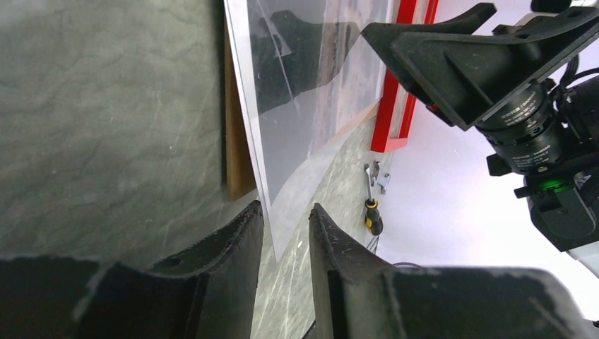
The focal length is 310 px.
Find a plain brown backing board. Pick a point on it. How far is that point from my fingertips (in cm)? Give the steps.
Where the fingertips would meet: pixel (286, 207), depth ≈ 14.9 cm
Plain brown backing board: pixel (240, 171), depth ≈ 15.3 cm
Forward = object depth - fingertip depth = 15.3 - 14.9 = 0.4 cm
Right of the fingertips ≈ -2.3 cm
Down from the fingertips ≈ -1.8 cm
Total distance = sqrt(forward^2 + right^2 + down^2) = sqrt(0.4^2 + (-2.3)^2 + (-1.8)^2) = 2.9 cm
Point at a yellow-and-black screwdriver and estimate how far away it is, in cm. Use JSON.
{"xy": [373, 215], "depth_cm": 52.3}
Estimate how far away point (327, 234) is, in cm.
10.0
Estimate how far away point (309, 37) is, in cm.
18.6
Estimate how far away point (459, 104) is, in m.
0.210
